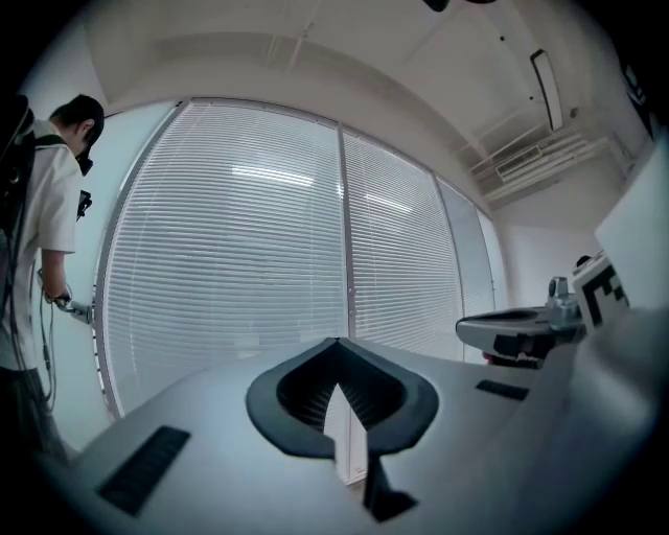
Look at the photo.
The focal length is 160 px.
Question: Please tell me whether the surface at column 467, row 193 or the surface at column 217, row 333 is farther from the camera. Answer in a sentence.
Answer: The surface at column 467, row 193 lies farther out.

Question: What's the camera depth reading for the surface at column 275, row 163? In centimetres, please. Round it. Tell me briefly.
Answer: Depth: 69 cm.

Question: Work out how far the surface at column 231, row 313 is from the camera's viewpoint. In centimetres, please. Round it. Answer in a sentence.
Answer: I'd say 47 cm.

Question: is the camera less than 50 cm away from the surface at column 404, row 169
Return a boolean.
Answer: False

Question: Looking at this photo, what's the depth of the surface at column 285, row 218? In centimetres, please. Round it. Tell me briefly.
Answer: Estimated at 64 cm.

